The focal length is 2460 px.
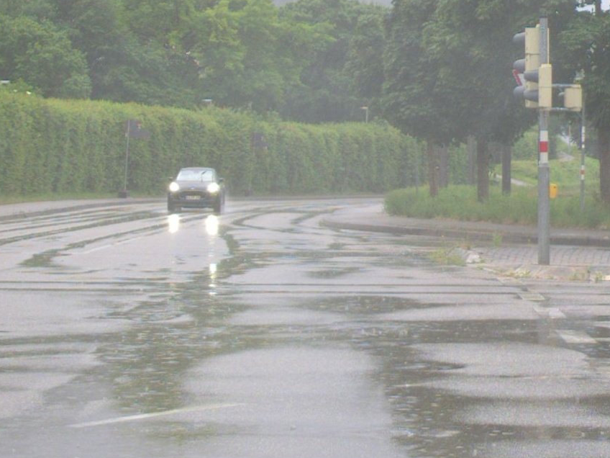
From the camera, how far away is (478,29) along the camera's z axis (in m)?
52.0

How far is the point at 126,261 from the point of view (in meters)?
34.3

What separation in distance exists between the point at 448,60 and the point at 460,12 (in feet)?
27.3

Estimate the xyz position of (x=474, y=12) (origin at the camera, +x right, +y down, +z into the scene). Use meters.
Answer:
(3.59, -4.55, 52.03)

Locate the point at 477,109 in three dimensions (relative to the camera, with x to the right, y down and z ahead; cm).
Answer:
(437, -302, 6231)

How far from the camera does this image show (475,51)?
52333mm

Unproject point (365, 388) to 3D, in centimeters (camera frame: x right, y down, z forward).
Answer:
(39, 101, 1568)

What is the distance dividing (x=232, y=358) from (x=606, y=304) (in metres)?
7.63

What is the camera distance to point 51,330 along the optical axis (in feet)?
69.0

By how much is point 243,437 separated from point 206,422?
2.45 ft

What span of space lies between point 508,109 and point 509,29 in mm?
10086

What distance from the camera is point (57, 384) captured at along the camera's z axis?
51.5 feet

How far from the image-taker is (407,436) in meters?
13.1

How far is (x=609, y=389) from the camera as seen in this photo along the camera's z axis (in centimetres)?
1573

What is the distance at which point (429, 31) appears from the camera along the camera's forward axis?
6241cm

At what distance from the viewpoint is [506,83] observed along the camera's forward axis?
52.6 m

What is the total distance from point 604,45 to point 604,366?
33.4m
